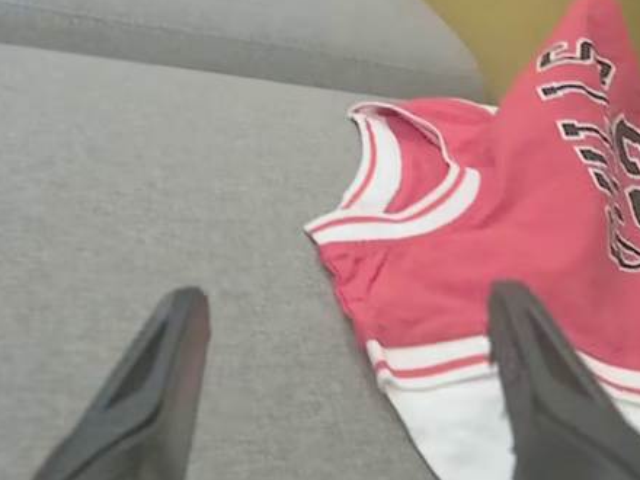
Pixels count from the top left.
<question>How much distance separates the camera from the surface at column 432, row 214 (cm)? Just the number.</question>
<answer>32.4</answer>
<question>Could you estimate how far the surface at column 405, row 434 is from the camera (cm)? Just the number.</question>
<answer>23.3</answer>
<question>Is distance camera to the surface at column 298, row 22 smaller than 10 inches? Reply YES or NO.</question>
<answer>NO</answer>
